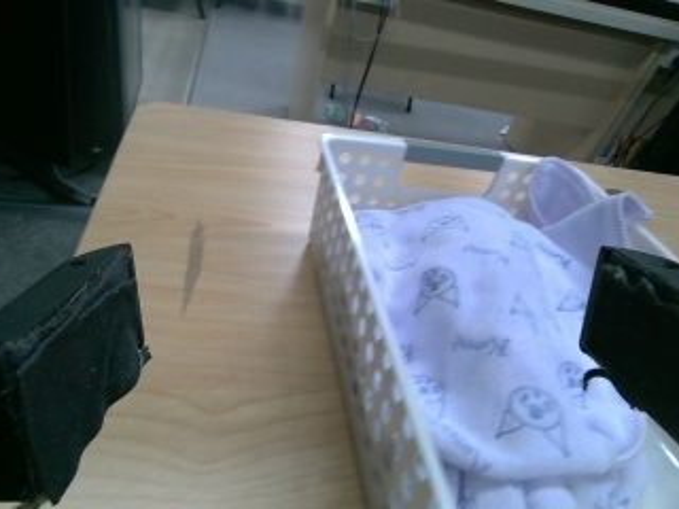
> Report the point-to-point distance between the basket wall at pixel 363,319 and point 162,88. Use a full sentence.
Between the basket wall at pixel 363,319 and point 162,88, the distance is 6.8 ft.
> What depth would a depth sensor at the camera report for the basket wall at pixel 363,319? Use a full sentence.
Looking through the camera, the basket wall at pixel 363,319 is about 0.7 ft away.
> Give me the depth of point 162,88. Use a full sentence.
Along the camera's viewing axis, point 162,88 is 6.5 ft out.
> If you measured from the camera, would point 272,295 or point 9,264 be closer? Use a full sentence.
In the comparison between point 272,295 and point 9,264, the closer to the camera is point 272,295.
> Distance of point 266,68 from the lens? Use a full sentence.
Point 266,68 sits 8.0 ft from the camera.
